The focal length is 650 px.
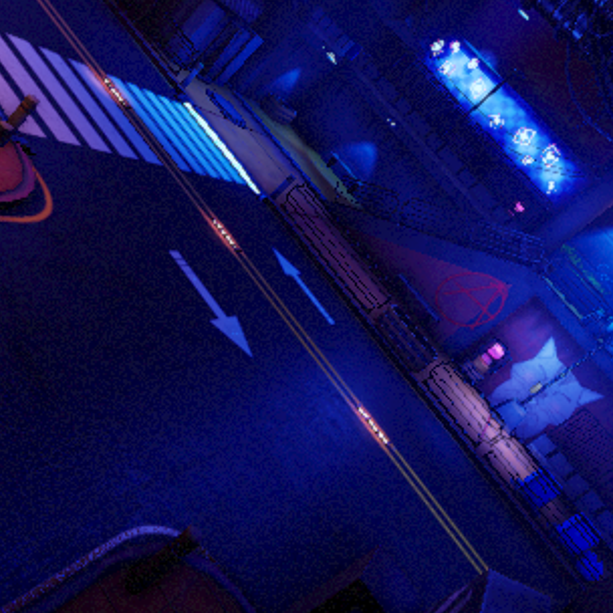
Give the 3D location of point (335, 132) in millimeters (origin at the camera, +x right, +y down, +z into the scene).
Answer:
(1552, -9327, 33989)

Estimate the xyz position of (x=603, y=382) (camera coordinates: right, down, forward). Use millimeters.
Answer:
(11256, 2820, 24470)

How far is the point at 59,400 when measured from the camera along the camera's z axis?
28.2 ft

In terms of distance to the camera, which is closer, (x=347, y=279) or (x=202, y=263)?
(x=202, y=263)

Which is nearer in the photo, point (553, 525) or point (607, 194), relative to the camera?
point (553, 525)

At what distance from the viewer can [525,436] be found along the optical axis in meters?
25.7

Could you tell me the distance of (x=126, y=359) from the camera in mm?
10257

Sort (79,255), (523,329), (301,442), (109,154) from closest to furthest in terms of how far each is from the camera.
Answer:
1. (79,255)
2. (301,442)
3. (109,154)
4. (523,329)

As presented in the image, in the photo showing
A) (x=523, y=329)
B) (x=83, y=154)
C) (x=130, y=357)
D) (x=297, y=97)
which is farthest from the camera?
(x=297, y=97)

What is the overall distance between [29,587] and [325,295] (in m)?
14.2

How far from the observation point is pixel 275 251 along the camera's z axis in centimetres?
1929

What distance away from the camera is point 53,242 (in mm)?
10893

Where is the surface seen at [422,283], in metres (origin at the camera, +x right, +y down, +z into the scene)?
(4.76, -1.00, 26.45)

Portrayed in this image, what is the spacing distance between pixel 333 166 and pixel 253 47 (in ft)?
28.9

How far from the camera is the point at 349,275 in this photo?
23042mm

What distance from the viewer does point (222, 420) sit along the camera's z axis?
440 inches

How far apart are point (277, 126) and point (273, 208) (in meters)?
10.8

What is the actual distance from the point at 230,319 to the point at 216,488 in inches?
191

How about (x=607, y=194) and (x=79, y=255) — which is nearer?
(x=79, y=255)

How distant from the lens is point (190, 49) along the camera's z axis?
23.1m

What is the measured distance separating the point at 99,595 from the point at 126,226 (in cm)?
801

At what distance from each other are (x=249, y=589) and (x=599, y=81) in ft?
58.3

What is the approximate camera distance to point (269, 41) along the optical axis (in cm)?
2831
